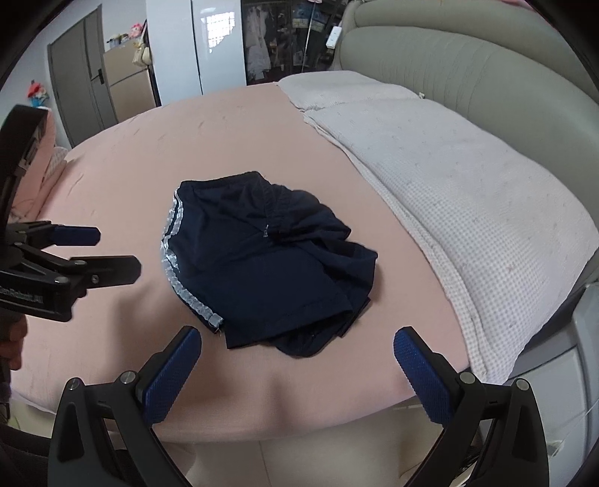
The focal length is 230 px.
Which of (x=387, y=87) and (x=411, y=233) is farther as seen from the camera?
(x=387, y=87)

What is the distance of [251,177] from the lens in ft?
0.935

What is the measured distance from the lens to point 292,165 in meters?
0.373

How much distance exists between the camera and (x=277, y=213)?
0.219 metres

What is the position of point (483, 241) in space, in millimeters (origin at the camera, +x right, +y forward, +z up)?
(194, 184, 19)

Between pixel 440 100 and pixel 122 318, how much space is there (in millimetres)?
847

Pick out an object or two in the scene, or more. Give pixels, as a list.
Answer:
- white wardrobe [198, 49]
- door [79, 86]
- floor [311, 461]

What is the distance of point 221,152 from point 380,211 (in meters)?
0.334

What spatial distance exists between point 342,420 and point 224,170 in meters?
0.394

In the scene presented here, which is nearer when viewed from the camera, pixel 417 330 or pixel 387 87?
pixel 417 330

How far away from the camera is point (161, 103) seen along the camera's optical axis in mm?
1341

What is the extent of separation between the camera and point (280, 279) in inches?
7.30

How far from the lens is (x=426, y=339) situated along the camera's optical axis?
0.176 metres

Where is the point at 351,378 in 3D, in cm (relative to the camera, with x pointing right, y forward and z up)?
(4.2, 16.2, -9.4)

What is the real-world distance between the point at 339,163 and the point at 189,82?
1.812m

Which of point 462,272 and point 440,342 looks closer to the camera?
point 440,342

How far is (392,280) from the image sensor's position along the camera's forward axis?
21.7cm

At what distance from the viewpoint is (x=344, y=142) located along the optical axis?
39.6cm
